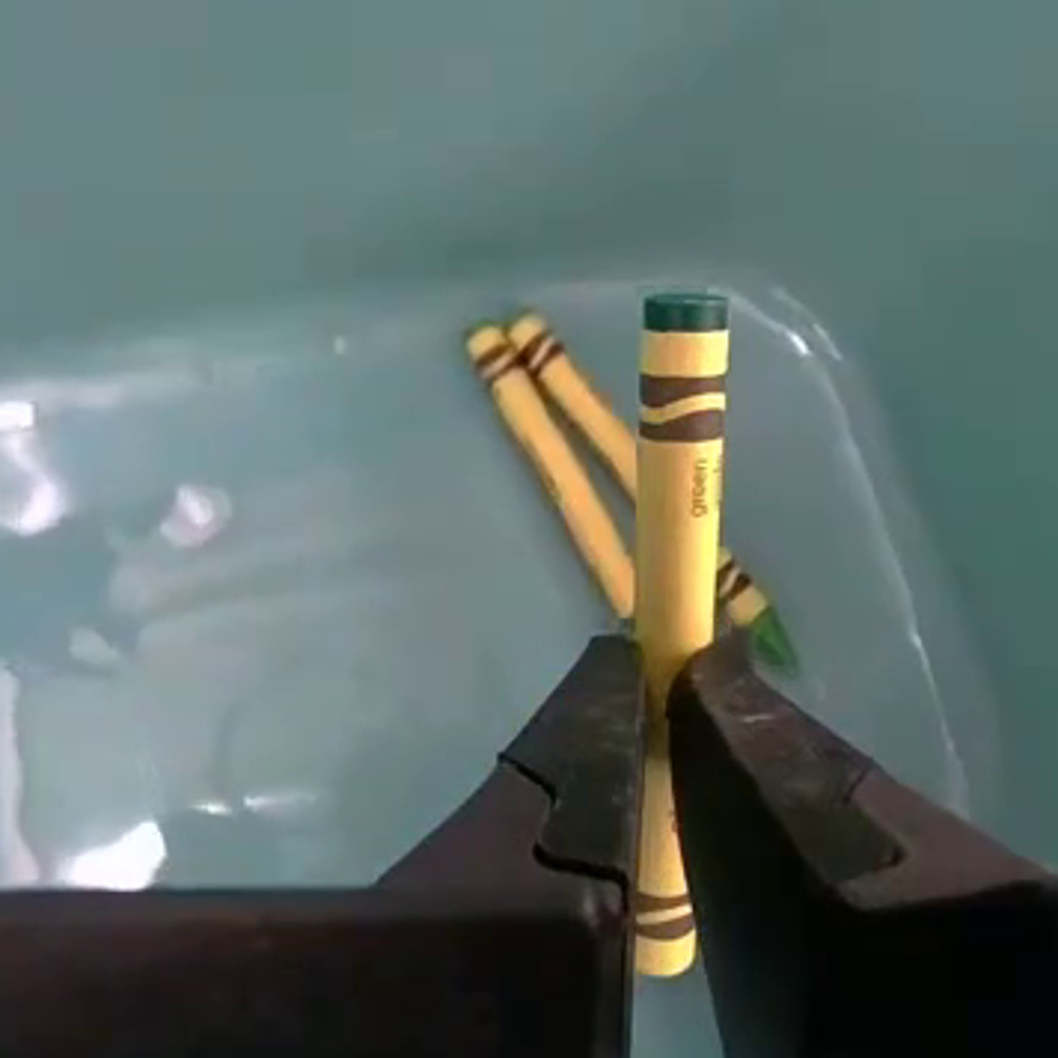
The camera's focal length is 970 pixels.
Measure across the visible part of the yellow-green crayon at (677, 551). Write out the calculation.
Actual size ≈ 7.2 cm
Endpoints: (664, 976), (685, 296)
Size in pixels = sqrt((685 - 664)^2 + (976 - 296)^2) = 680 px
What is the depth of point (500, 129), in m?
0.16
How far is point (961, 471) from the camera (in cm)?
18.1
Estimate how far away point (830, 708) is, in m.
0.20
